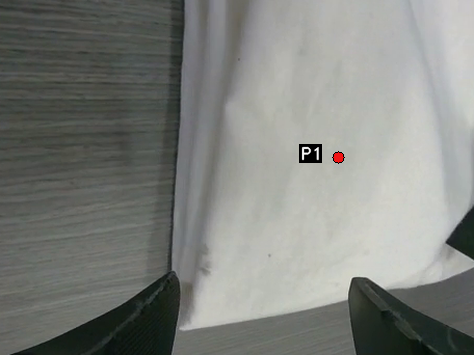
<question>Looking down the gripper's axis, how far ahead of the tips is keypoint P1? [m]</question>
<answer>0.069 metres.</answer>
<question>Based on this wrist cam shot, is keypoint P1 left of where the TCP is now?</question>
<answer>No.</answer>
